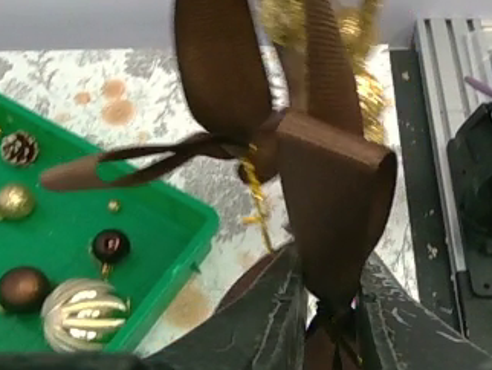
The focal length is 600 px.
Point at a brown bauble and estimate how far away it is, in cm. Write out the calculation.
Position in the image: (23, 288)
Endpoints: (24, 266), (24, 312)
Size in the image = 312 - 266 = 46 px
Physical size ~ 4.3 cm
Depth = focal length * physical size / size in the image = 600 * 4.3 / 46 = 56.1 cm
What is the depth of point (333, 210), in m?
0.111
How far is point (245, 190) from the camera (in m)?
0.675
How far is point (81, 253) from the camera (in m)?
0.626
